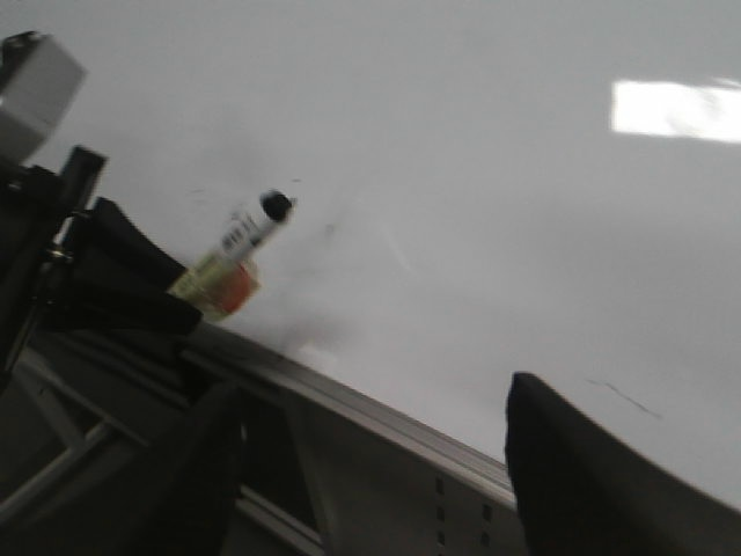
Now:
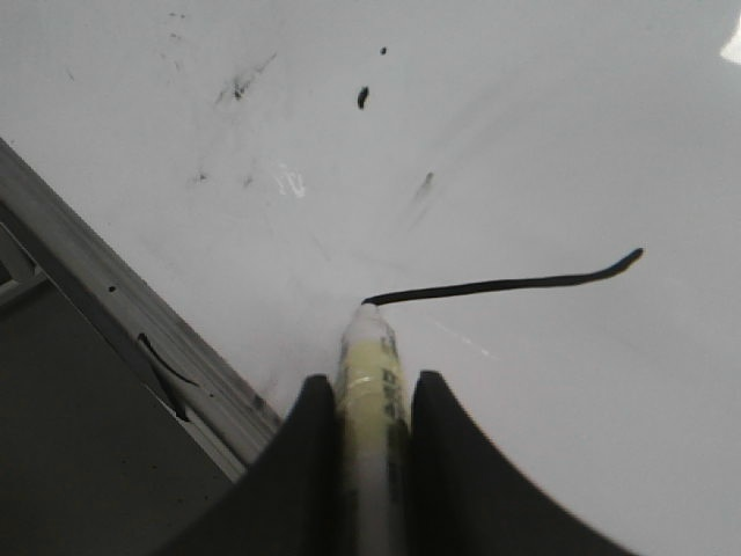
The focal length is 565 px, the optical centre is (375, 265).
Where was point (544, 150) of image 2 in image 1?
[373, 199]
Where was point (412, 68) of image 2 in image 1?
[312, 183]
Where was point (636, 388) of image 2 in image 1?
[432, 282]
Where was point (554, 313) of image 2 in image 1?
[394, 264]
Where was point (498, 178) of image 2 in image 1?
[359, 217]
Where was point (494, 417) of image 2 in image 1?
[383, 318]
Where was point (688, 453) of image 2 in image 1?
[457, 300]
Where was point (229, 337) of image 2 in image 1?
[258, 331]
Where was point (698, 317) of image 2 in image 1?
[446, 245]
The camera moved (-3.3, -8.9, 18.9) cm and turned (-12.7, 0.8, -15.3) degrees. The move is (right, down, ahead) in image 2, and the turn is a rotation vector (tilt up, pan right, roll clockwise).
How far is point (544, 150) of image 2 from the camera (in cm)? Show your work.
Same point in image 1: (373, 199)
Lens distortion: small
Without the rotation = (373, 199) rotated by (12.7, -0.8, 15.3) degrees = (401, 69)
Parallax in x = 401 - 544 = -143 px
Pixels from centre = 401 - 375 = 26 px
Depth = (focal length * move right - pixels from centre * move ahead) / parallax = (565 * (-3.3) - 26 * 18.9) / (-143) = (-1864.5 - 491.4) / (-143) = -2355.9 / (-143) = 16.5 cm
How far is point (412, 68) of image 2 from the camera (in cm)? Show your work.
Same point in image 1: (312, 183)
Lens distortion: small
Without the rotation = (312, 183) rotated by (12.7, -0.8, 15.3) degrees = (343, 34)
Parallax in x = 343 - 412 = -69 px
Pixels from centre = 343 - 375 = -32 px
Depth = (focal length * move right - pixels from centre * move ahead) / parallax = (565 * (-3.3) - (-32) * 18.9) / (-69) = (-1864.5 - (-604.8)) / (-69) = -1259.7 / (-69) = 18.3 cm
